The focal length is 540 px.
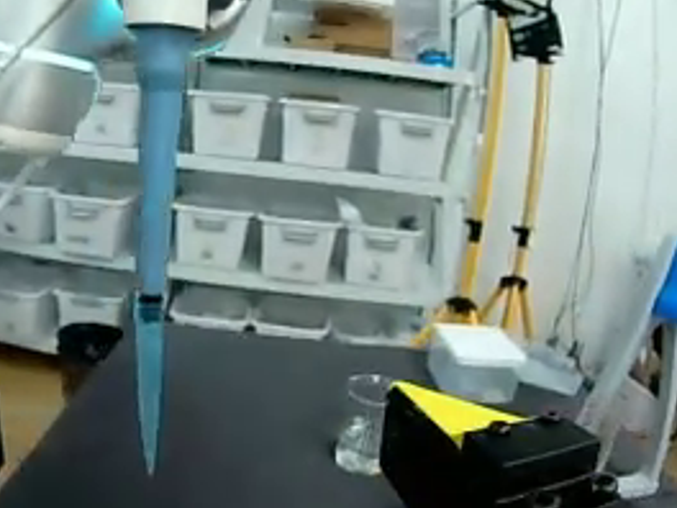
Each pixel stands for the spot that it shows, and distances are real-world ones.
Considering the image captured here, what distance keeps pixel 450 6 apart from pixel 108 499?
2494 mm

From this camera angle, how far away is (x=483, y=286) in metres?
2.57

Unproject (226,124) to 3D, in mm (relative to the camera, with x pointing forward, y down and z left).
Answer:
(1865, -463, 392)

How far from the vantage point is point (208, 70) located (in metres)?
2.23

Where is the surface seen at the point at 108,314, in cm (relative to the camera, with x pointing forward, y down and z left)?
(199.9, 25.2, 89.5)

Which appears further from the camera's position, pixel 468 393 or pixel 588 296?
pixel 588 296

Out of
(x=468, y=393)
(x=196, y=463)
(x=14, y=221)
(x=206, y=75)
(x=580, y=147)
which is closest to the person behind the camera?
(x=196, y=463)

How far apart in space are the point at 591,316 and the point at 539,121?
1234 mm

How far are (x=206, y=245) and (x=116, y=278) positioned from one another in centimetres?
55.9

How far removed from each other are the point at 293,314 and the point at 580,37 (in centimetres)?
198.2

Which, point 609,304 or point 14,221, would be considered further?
point 609,304

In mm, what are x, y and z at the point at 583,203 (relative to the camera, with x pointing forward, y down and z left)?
(2585, -218, -1279)

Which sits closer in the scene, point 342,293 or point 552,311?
point 342,293

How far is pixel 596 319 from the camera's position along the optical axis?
2737 millimetres

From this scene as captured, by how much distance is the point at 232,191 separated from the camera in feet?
7.57

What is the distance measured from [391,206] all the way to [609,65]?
1443 mm

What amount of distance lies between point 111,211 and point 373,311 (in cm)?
117.7

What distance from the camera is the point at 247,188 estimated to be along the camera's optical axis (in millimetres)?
2312

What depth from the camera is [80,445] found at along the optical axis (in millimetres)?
448

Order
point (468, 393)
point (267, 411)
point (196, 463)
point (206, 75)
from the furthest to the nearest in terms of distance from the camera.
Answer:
point (206, 75), point (468, 393), point (267, 411), point (196, 463)

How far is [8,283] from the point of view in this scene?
76.46 inches

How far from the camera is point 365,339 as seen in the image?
2224 mm

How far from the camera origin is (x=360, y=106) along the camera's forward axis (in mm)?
2310
